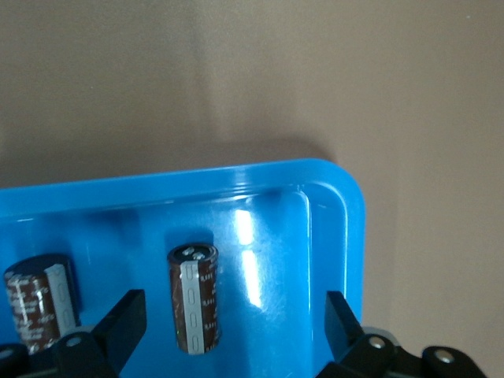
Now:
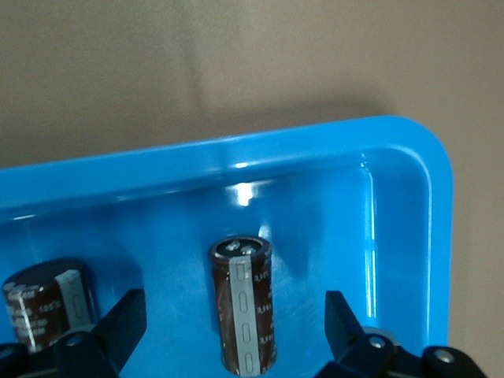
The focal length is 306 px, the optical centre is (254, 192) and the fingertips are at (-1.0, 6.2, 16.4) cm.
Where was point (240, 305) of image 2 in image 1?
[189, 298]
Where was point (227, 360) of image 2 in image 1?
[179, 340]
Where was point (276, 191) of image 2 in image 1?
[228, 208]
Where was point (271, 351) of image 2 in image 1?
[214, 335]
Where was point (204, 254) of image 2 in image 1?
[166, 256]
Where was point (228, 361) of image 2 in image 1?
[180, 340]
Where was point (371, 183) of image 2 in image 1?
[308, 205]
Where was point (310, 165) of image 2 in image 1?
[256, 191]
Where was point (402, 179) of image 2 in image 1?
[329, 207]
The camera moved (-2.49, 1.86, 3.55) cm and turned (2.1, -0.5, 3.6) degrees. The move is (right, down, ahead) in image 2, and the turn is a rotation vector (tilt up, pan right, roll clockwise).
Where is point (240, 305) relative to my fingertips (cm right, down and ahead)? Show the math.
In image 1: (189, 298)
Lens distortion: small
Without the rotation = (189, 298) rotated by (-2.1, 0.5, -3.6) degrees = (198, 314)
Parallax in x = 198 − 240 = -42 px
Pixels from centre = 198 − 254 = -56 px
Depth = (focal length × move right − pixels from centre × move ahead) / parallax = (306 × (-2.49) − (-56) × 3.55) / (-42) = (-761.94 − (-198.8)) / (-42) = -563.14 / (-42) = 13.4 cm
Right of the camera = (x − centre x) × depth / focal length = (240 − 254) × 13.4 / 306 = -0.6 cm
Down from the camera = (y − centre y) × depth / focal length = (305 − 192) × 13.4 / 306 = 4.9 cm
From the fingertips = (right, down, depth) − fingertips = (-0.6, 4.9, 13.4) − (-1.0, 6.2, 16.4) = (0.4, -1.3, -3.0) cm
Between the fingers? maybe
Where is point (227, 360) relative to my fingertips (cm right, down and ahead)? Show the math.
In image 1: (179, 340)
Lens distortion: small
Without the rotation = (179, 340) rotated by (-2.1, 0.5, -3.6) degrees = (190, 358)
Parallax in x = 190 − 227 = -37 px
Pixels from centre = 190 − 254 = -64 px
Depth = (focal length × move right − pixels from centre × move ahead) / parallax = (306 × (-2.49) − (-64) × 3.55) / (-37) = (-761.94 − (-227.2)) / (-37) = -534.74 / (-37) = 14.5 cm
Right of the camera = (x − centre x) × depth / focal length = (227 − 254) × 14.5 / 306 = -1.3 cm
Down from the camera = (y − centre y) × depth / focal length = (360 − 192) × 14.5 / 306 = 8.0 cm
From the fingertips = (right, down, depth) − fingertips = (-1.3, 8.0, 14.5) − (-1.0, 6.2, 16.4) = (-0.3, 1.8, -1.9) cm
Between the fingers? maybe
